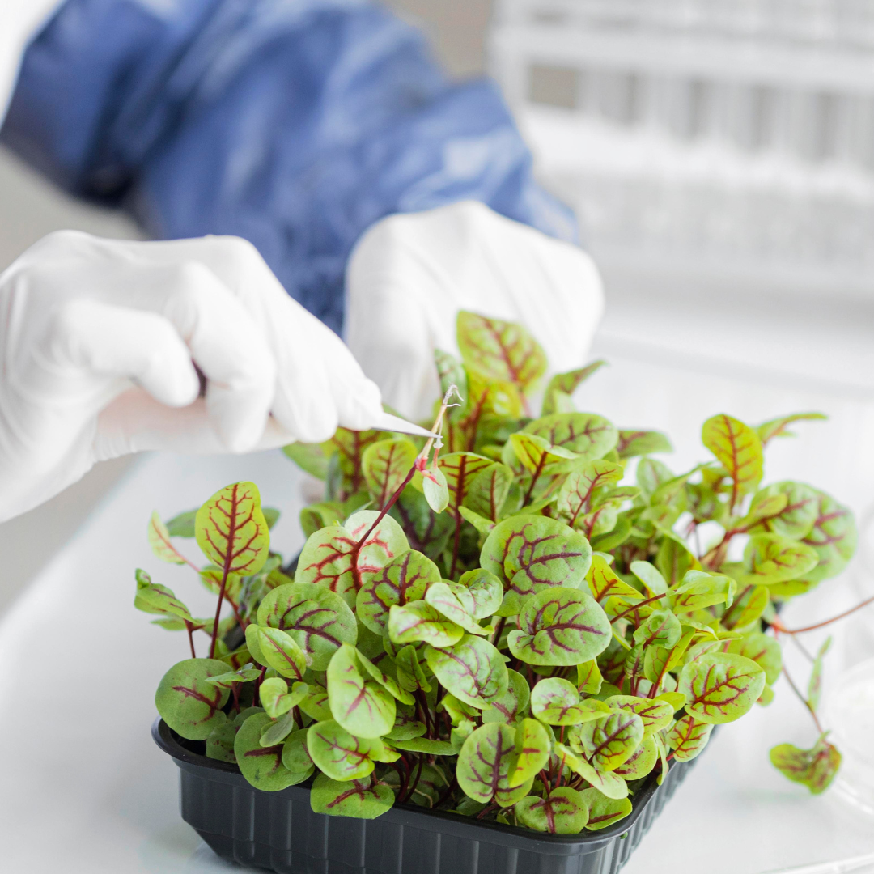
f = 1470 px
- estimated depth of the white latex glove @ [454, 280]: 22 inches.
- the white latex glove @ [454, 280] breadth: 4 inches.
